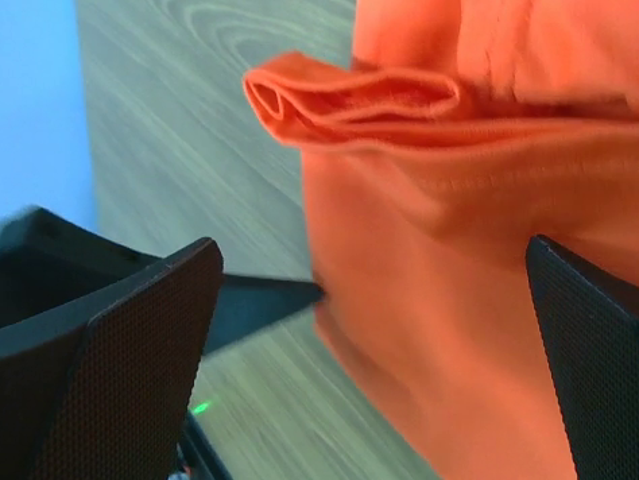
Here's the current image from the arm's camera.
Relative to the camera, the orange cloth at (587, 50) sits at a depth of 12.4 cm.
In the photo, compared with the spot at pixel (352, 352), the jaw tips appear higher.
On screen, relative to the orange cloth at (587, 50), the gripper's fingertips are lower.
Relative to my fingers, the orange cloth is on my right.
